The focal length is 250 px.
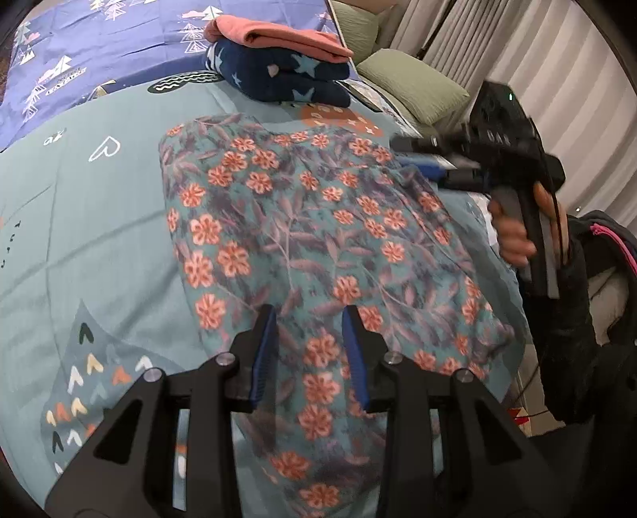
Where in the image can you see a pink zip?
(614, 238)

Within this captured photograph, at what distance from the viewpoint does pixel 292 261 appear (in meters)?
0.152

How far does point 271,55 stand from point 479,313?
37.5cm

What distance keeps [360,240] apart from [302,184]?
0.064 m

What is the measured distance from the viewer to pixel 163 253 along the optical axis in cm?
14.7

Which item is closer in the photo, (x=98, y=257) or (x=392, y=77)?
(x=98, y=257)

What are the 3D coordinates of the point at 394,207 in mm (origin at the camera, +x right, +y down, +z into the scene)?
(73, -37, 195)

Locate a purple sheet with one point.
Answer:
[100,40]

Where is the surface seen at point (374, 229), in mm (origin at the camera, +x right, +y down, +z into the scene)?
(50, -17, 181)

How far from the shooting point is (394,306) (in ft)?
0.494

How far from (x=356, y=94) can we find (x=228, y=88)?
397mm

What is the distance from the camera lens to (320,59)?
0.942 feet

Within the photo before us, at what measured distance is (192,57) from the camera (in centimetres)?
45.5

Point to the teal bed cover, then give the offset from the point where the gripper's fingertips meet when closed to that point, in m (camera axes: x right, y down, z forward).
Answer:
(100, 239), offset (-0.157, -0.044, 0.005)

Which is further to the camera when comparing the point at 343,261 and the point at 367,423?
the point at 343,261

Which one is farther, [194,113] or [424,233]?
[194,113]

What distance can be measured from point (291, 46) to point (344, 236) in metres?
0.280

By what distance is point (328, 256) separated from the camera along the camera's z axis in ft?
0.527

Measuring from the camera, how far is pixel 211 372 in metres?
0.071

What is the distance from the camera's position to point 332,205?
0.187 m
